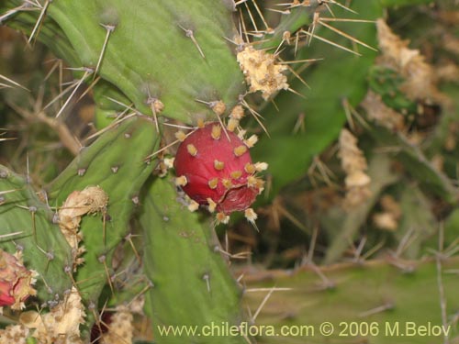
- How broad is the red cactus fruit at [217, 170]?
- 1.7 in.
